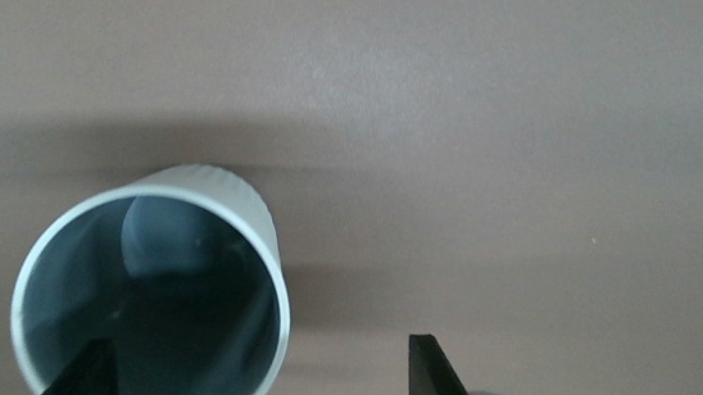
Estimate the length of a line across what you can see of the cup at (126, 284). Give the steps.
Actual span ~ 8.4 cm
Edges: (43, 233), (276, 375)
Span in the image = sqrt((276 - 43)**2 + (375 - 233)**2) = 273 px
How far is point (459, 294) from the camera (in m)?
0.245
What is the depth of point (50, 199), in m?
0.232
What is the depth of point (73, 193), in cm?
23.2
